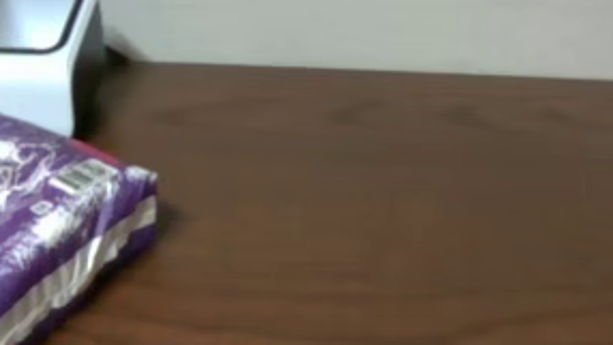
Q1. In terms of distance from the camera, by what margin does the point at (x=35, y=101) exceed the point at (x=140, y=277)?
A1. around 9.1 centimetres

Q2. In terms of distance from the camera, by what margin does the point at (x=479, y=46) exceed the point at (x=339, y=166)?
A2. around 12.6 centimetres

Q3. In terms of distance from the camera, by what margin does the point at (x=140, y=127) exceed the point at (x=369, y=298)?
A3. around 15.6 centimetres

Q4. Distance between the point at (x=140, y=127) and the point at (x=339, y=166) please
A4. around 15.4 centimetres

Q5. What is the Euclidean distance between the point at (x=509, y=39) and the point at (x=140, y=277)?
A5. around 38.2 centimetres

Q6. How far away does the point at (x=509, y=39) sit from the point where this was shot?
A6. around 59.1 centimetres

